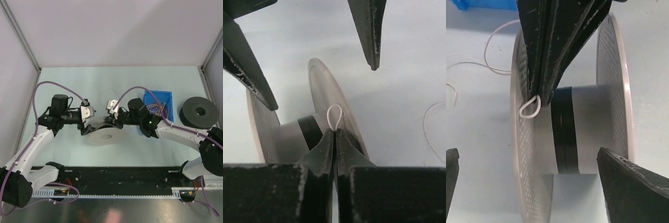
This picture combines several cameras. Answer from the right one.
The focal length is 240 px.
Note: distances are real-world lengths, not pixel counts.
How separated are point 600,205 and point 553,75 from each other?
21.3 centimetres

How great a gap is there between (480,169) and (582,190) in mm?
142

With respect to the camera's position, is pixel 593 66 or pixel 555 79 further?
pixel 593 66

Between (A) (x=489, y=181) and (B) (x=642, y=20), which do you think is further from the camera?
(B) (x=642, y=20)

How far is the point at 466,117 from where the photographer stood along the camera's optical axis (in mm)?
355

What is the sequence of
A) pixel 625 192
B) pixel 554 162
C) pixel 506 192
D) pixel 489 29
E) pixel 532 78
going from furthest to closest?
pixel 489 29 → pixel 506 192 → pixel 554 162 → pixel 532 78 → pixel 625 192

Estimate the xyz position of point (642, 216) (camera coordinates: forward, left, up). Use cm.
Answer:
(9.3, -3.2, -4.0)

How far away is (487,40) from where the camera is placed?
0.40 m

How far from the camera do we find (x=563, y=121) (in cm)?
19.4

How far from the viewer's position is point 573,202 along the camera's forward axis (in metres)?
0.30

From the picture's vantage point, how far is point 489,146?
0.34 m

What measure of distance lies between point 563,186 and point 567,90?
0.15m

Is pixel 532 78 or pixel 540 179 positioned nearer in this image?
pixel 532 78

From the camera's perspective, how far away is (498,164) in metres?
0.33

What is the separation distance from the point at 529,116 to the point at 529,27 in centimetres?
5.3

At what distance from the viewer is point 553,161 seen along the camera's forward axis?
19.9 cm

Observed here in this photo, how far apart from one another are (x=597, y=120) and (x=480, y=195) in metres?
0.21

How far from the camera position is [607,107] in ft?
0.64

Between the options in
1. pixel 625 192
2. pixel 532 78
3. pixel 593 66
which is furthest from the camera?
pixel 593 66

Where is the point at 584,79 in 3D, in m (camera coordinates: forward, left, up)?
(0.356, -0.037, 0.045)

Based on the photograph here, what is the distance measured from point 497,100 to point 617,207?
0.28 metres

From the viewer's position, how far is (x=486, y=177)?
1.060ft

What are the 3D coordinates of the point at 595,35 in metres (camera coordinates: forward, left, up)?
(0.377, -0.055, 0.113)
